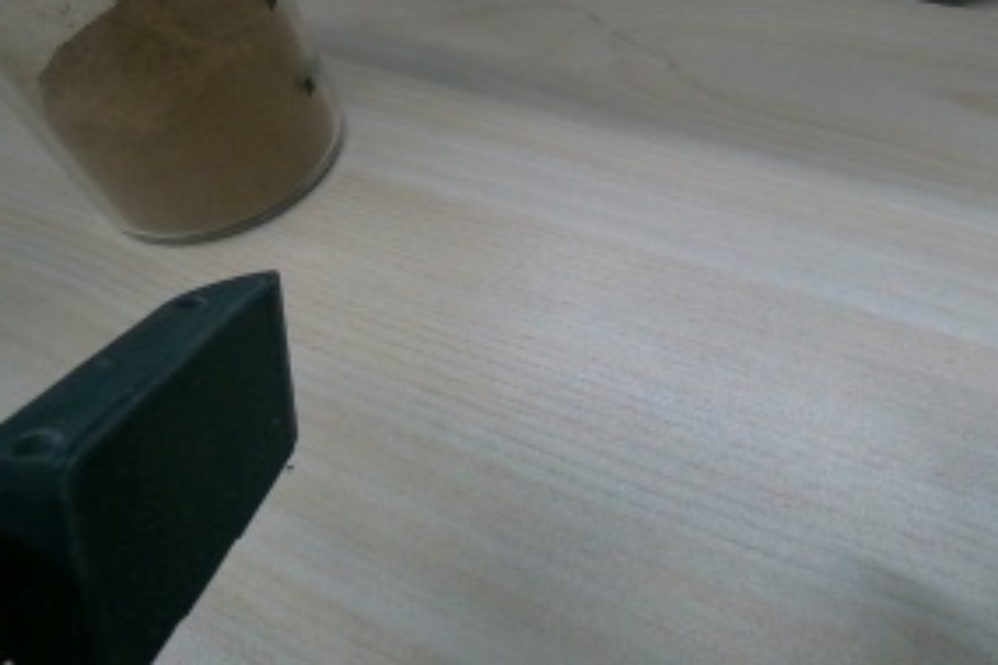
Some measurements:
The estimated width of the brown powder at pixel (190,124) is 6.7 cm.
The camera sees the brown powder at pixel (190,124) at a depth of 19.9 cm.
